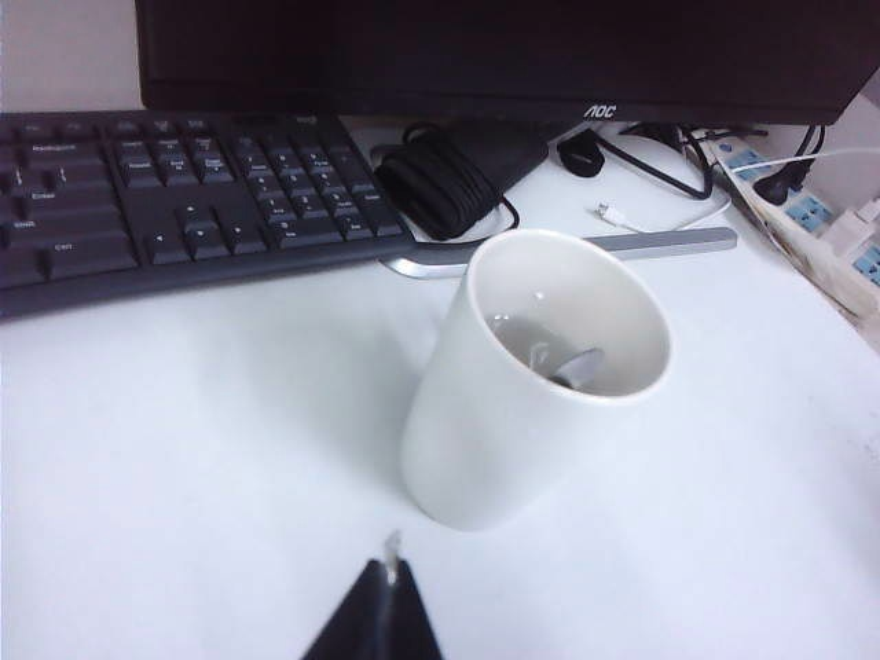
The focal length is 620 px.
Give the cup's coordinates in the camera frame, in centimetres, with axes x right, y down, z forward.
(1.5, 3.6, 22.0)
